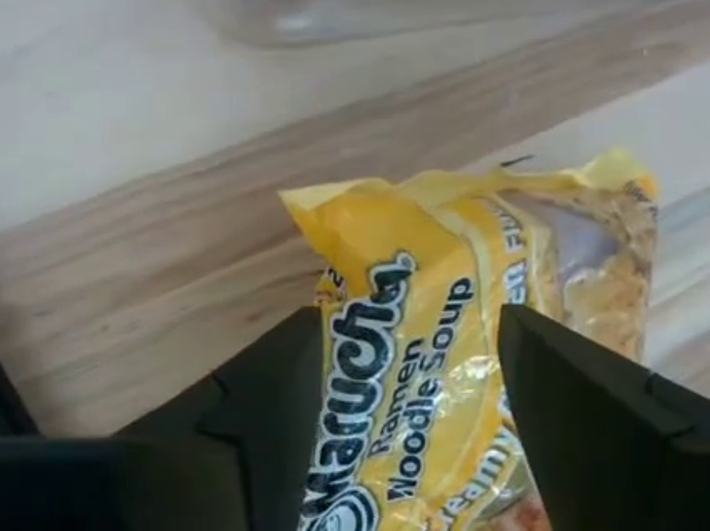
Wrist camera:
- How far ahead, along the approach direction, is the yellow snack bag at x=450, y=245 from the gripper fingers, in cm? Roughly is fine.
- Around 2 cm
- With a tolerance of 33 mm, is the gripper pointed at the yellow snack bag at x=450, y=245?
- Yes
